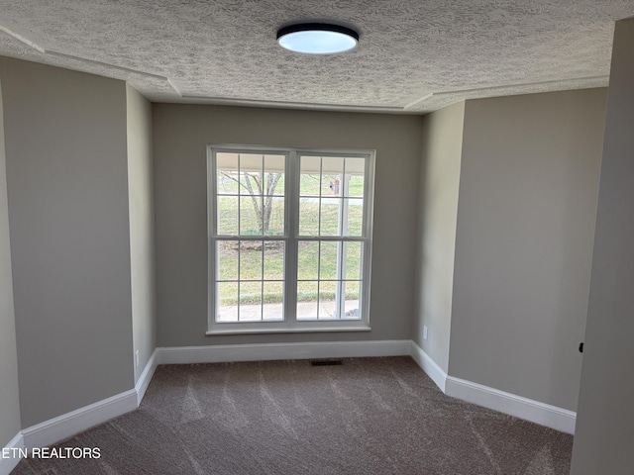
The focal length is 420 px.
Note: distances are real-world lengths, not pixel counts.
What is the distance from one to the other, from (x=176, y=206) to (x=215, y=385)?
5.37 ft

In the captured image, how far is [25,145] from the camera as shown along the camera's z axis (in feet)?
8.16

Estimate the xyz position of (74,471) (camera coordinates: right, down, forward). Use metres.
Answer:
(-1.45, 1.40, 2.50)

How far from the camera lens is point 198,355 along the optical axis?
402cm

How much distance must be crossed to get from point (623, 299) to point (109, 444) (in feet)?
10.0

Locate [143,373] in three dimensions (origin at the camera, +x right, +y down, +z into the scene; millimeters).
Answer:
(-1432, 1122, 3436)

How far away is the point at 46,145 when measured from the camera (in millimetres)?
2566

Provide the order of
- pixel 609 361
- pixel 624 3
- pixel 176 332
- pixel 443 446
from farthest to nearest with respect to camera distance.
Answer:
pixel 176 332 > pixel 443 446 > pixel 609 361 > pixel 624 3

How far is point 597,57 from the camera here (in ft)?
7.23

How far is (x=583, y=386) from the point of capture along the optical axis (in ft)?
6.56

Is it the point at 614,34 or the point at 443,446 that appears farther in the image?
the point at 443,446

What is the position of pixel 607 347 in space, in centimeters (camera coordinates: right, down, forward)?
(131, 50, 188)

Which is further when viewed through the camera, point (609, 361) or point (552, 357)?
point (552, 357)

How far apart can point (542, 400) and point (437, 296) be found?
3.64 ft

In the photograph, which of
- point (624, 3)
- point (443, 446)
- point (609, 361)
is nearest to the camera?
point (624, 3)

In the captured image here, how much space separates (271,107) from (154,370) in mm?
2629

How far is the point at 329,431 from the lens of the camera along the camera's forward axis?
2961 mm

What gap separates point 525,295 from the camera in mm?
3127

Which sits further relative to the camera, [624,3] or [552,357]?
[552,357]

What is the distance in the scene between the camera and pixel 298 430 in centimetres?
297

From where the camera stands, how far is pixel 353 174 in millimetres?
4184

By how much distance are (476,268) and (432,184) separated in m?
0.94

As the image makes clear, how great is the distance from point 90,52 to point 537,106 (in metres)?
2.93
